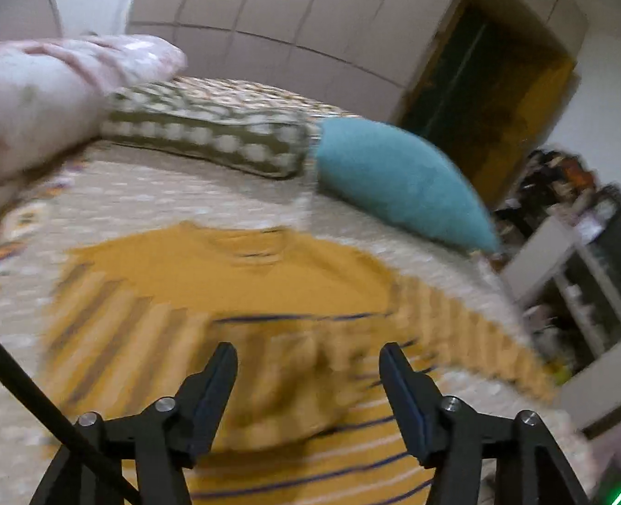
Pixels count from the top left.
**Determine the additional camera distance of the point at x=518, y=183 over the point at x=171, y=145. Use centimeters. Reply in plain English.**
The point at x=518, y=183 is farther by 147.0 cm.

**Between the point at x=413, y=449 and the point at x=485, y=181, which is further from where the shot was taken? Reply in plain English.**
It would be the point at x=485, y=181.

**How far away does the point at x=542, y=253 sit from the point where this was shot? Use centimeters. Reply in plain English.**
The point at x=542, y=253 sits about 134.5 cm away.

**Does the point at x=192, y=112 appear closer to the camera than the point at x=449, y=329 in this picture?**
no

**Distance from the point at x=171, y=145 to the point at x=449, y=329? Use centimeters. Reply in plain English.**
~55.5 cm

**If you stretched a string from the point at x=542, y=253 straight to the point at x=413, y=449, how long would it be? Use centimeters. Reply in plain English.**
~191.7 cm

